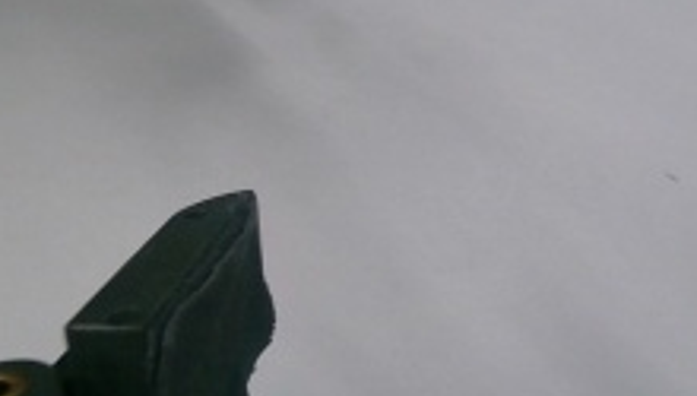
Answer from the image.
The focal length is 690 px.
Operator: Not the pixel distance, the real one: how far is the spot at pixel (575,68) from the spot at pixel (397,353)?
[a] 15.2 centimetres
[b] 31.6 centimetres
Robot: [a] 15.2 centimetres
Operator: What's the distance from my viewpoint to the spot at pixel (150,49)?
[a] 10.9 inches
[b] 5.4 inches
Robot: [a] 10.9 inches
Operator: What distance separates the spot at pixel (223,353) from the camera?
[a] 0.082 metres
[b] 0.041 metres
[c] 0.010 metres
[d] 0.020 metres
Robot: [a] 0.082 metres
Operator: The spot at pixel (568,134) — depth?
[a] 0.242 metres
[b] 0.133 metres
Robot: [a] 0.242 metres
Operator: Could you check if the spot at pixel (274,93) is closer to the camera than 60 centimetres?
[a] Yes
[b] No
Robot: [a] Yes
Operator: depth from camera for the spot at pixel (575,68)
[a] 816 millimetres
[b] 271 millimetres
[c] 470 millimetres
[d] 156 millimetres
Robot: [b] 271 millimetres
